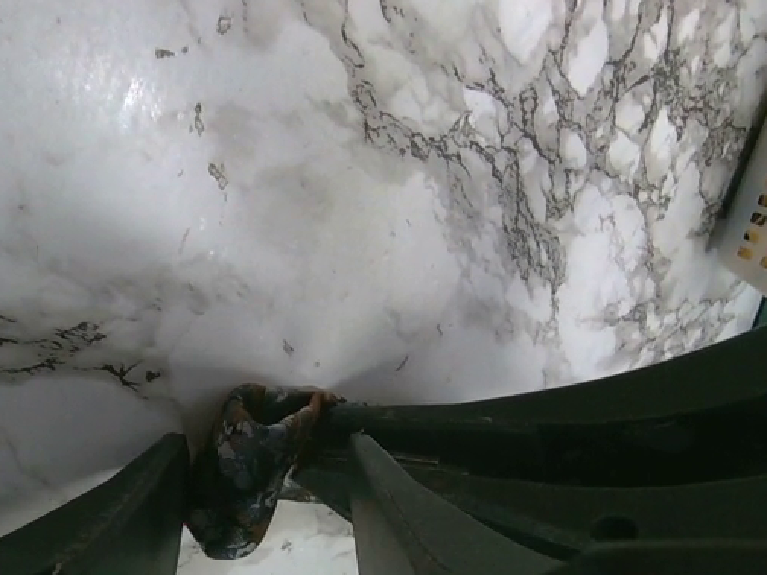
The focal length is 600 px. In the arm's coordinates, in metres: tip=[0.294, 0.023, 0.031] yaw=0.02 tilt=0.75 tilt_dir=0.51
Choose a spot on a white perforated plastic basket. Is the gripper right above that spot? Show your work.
White perforated plastic basket: at (744, 236)
Going straight down, the gripper lands at: (268, 447)
Offset right in the image ≈ 0.335 m
Offset up in the image ≈ -0.016 m (as if seen from straight overhead; perspective puts the point's pixel above the landing spot)
Image right, in the arm's axes = (cos(yaw), sin(yaw)) = (cos(0.02), sin(0.02)) = (1.000, 0.020)
Image up, in the arm's axes = (-sin(yaw), cos(yaw)) = (-0.020, 1.000)
Move = offset right · image right + offset up · image up = 0.335 · (1.000, 0.020) + (-0.016) · (-0.020, 1.000) = (0.335, -0.009) m
Target = tip + move = (0.294, 0.023) + (0.335, -0.009) = (0.629, 0.014) m
Length of the move = √(0.335² + (-0.009)²) = 0.335 m
Lined up (within 0.02 m)? 0.335 ≥ 0.02, so no
